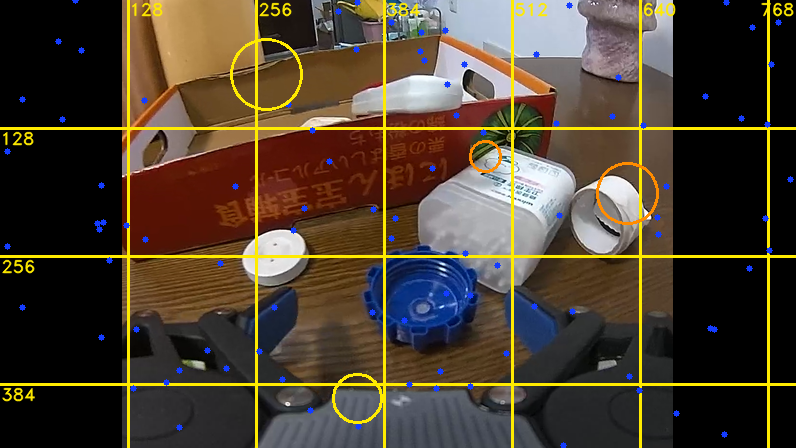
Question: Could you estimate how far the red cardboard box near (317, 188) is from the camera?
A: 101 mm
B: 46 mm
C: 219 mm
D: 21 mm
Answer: C: 219 mm

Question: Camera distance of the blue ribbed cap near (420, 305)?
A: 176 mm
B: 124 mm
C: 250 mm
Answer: A: 176 mm

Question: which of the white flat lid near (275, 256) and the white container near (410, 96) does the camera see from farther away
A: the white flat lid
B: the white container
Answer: A: the white flat lid

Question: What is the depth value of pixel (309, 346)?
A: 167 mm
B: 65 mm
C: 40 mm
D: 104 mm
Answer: A: 167 mm

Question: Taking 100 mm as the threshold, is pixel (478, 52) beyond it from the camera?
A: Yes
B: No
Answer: A: Yes

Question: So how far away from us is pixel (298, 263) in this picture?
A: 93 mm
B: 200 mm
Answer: B: 200 mm

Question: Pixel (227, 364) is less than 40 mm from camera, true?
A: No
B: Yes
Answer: A: No

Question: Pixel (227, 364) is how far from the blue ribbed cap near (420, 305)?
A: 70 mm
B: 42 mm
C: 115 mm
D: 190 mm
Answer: C: 115 mm

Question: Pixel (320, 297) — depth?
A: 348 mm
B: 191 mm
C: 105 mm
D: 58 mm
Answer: B: 191 mm

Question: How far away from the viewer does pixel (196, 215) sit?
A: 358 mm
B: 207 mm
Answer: B: 207 mm

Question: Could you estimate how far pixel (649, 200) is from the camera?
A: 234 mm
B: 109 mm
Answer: A: 234 mm

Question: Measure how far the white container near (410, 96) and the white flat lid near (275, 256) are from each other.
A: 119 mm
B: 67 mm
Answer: A: 119 mm

